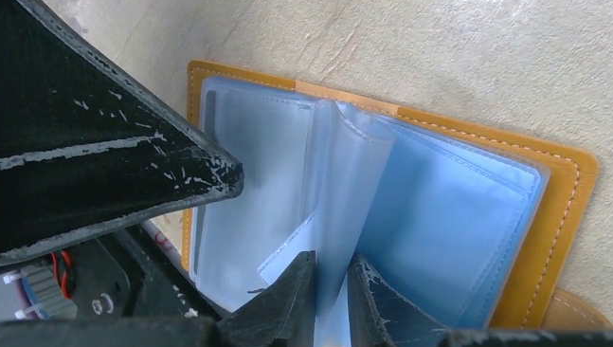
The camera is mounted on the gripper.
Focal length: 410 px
1. Find the distance between the spot at 333,262 and the camera. Answer in m. Answer in JSON.
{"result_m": 0.146}
2. Estimate the distance from the camera to the spot at 206,159. Answer in m. Answer in JSON.
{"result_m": 0.137}
3. Can you tell how far the spot at 319,302 is from the camera, in m? Answer in JSON.
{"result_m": 0.151}
4. What's the distance to the spot at 261,205 from the camera position, in m? Answer in JSON.
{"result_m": 0.167}
5. Based on this photo, what's the distance between the spot at 206,159 and the spot at 319,302, in m? Answer in JSON.
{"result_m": 0.066}
6. Camera distance of the spot at 110,292, in m? Answer in JSON.
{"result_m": 0.253}
7. For this image, determine the depth of the spot at 76,105. Answer in m. Answer in JSON.
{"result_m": 0.114}
8. Estimate the distance that separates the spot at 76,105 and the spot at 110,292. Answer in m. Answer in JSON.
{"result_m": 0.175}
